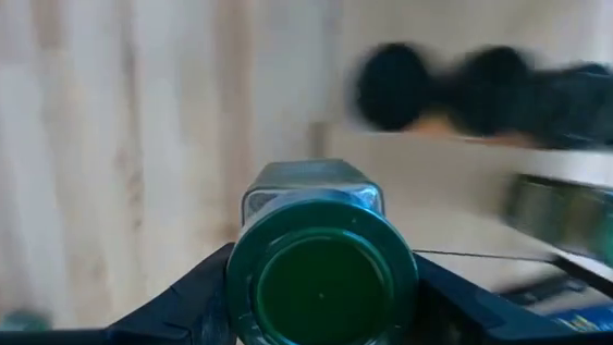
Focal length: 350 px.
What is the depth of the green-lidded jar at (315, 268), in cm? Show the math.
Physical size: about 4.2 cm
Edges: (228, 268), (415, 268)
Size in pixels = 415 - 228 = 187 px
Depth = focal length * physical size / size in pixels = 350 * 4.2 / 187 = 7.9 cm
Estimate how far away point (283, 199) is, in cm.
8.4
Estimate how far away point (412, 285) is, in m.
0.079
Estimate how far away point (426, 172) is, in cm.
29.0
